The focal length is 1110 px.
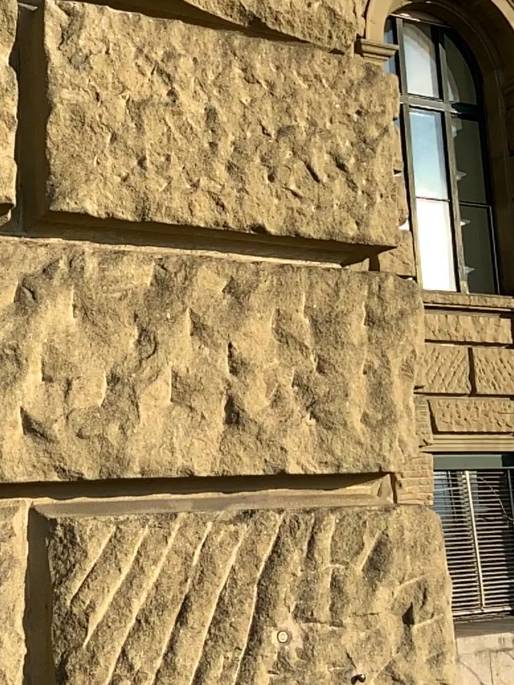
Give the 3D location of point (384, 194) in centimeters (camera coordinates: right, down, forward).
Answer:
(28, -33, 247)

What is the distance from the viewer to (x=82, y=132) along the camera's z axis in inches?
84.0

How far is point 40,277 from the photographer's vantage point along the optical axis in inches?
79.4

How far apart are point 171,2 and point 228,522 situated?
1.09 meters

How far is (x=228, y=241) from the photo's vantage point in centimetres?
225

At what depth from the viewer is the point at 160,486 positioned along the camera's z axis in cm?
214

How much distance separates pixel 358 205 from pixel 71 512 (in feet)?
3.02

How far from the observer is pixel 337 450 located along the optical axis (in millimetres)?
2277

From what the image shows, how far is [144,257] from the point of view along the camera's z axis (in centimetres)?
214

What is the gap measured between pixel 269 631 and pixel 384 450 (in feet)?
1.46

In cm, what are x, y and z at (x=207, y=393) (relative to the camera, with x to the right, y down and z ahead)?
(-10, 10, 215)

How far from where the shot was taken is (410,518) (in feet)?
7.60

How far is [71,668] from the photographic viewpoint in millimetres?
1932

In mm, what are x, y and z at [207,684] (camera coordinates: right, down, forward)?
(-91, 617, 2048)

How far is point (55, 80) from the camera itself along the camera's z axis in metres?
2.12
